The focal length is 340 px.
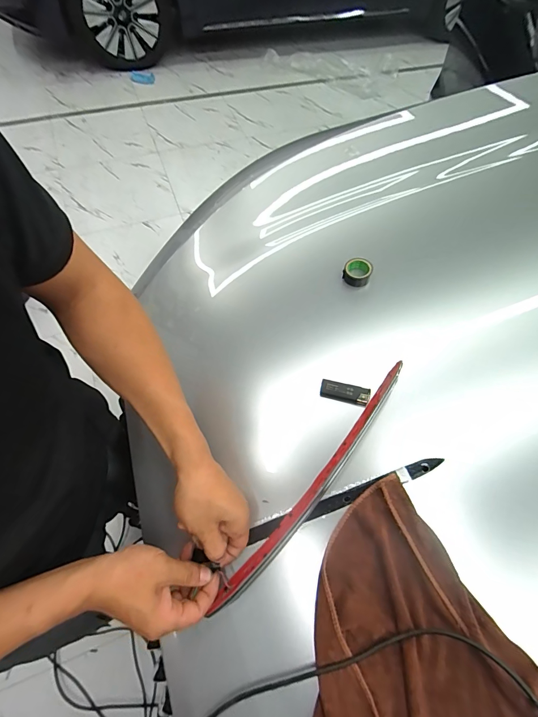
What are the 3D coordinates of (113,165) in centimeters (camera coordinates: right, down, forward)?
(-97.1, -120.8, 214.8)

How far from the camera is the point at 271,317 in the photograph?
6.972 ft

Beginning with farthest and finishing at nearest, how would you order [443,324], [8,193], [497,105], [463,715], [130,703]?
[497,105], [443,324], [130,703], [463,715], [8,193]

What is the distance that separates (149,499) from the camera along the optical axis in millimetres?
498

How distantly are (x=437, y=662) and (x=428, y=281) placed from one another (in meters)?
1.929

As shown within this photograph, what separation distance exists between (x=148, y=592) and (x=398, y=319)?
1866 mm

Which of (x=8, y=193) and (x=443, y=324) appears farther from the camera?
(x=443, y=324)

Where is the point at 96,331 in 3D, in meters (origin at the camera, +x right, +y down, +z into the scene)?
(-0.182, -0.029, 0.364)

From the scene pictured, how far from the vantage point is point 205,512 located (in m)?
0.374

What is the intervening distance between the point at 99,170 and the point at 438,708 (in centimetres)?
262.5

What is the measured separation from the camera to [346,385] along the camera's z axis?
1.573ft

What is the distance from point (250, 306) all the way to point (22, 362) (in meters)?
1.913

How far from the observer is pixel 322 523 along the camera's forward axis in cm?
89.1

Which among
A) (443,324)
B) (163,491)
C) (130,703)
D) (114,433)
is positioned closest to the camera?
(163,491)

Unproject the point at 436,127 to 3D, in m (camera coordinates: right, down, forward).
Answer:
(1.099, -1.520, 2.259)

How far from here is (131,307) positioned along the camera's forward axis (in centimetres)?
38.6

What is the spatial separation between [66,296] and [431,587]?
1.641 ft

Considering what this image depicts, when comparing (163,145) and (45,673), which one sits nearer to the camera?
(45,673)

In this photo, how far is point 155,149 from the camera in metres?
2.205

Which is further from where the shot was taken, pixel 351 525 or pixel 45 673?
pixel 45 673

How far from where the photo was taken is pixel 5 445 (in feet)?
0.969

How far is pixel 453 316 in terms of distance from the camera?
1.890 metres

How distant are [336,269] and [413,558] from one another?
1.715 meters
